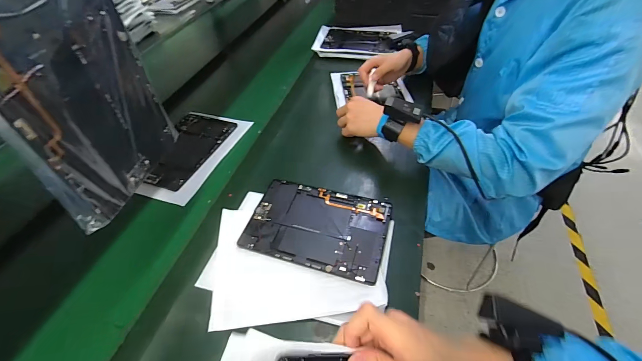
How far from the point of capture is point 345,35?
1.016 meters

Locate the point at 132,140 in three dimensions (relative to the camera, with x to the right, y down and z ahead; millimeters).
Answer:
(-237, -50, 374)

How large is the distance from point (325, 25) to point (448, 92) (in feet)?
1.716

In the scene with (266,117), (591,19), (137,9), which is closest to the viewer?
(591,19)

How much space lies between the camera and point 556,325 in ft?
0.939

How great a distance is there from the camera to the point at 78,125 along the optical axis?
1.003 feet

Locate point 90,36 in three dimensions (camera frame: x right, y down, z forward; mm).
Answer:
(-230, -144, 297)

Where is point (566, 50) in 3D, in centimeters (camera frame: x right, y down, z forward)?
(35.2, -18.6, 42.6)

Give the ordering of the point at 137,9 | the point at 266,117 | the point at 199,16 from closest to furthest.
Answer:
the point at 266,117 → the point at 137,9 → the point at 199,16

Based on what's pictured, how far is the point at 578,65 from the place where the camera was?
0.421m

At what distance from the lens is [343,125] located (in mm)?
651

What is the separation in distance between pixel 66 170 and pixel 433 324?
1.183 m

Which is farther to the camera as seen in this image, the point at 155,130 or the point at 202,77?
the point at 202,77

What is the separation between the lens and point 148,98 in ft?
1.268

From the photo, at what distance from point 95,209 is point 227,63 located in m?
0.868

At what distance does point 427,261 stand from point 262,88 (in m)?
0.964

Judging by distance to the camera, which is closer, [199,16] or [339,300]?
[339,300]

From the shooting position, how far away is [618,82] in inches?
15.72

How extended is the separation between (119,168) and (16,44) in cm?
15.8

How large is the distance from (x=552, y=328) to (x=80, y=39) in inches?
21.12

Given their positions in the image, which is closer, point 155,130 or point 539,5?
point 155,130

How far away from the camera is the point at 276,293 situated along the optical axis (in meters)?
0.451

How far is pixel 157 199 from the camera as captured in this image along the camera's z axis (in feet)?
1.950
